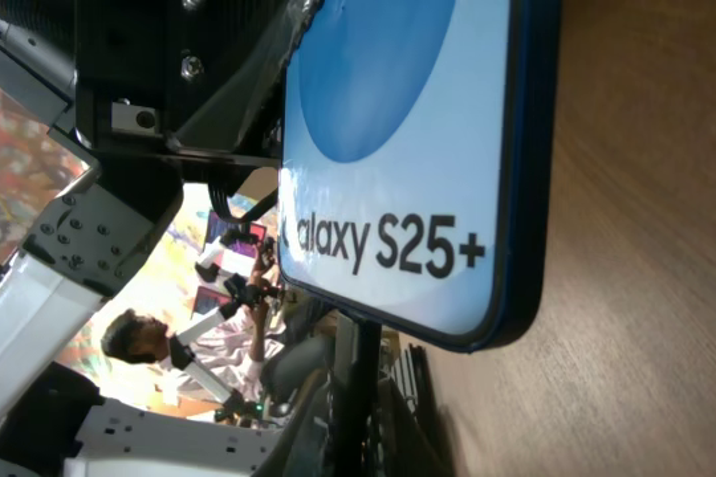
How far do the arm's fingertips sit from the phone at [422, 81]?
Answer:
About 67mm
